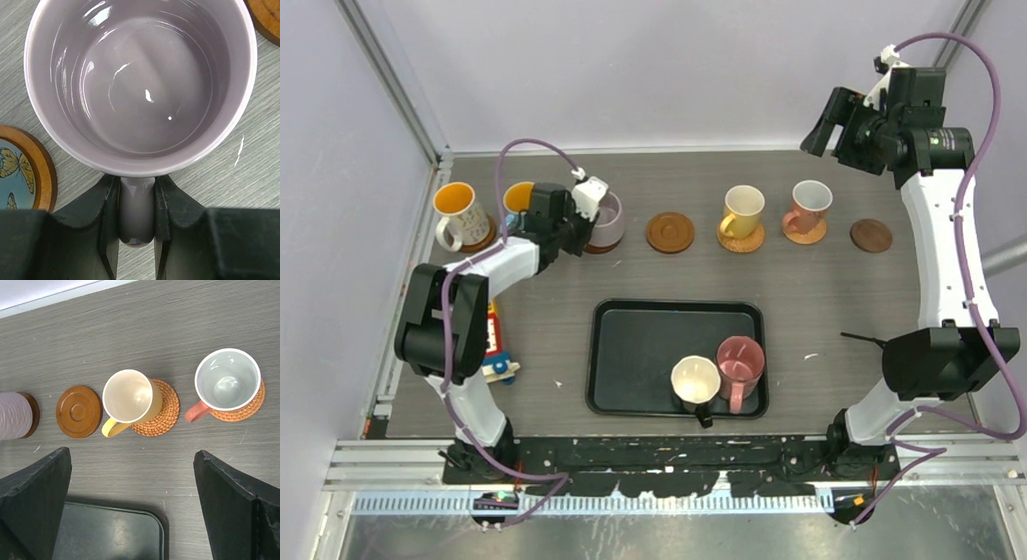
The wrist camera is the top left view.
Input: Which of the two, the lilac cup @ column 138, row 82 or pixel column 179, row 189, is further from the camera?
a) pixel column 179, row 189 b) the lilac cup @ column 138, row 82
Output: b
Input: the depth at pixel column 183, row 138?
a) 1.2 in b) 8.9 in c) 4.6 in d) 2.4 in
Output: c
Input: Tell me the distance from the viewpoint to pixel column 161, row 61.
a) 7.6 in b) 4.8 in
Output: b
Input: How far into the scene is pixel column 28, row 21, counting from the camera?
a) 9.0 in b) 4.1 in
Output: a
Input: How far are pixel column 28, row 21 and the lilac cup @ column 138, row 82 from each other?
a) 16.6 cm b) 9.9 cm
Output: a
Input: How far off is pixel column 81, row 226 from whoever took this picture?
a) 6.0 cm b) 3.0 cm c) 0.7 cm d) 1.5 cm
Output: a
